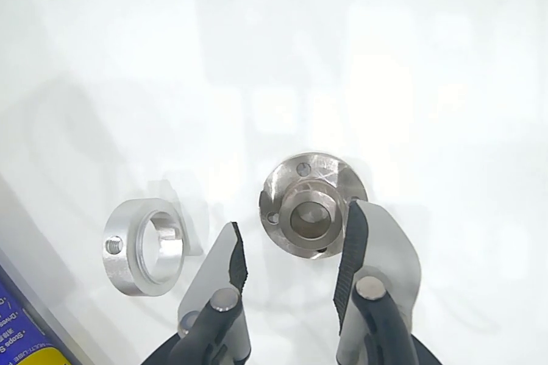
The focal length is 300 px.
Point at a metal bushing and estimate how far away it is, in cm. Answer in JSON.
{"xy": [125, 265], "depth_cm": 12.8}
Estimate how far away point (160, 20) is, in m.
0.131
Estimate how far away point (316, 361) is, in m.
0.195
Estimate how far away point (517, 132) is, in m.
0.136
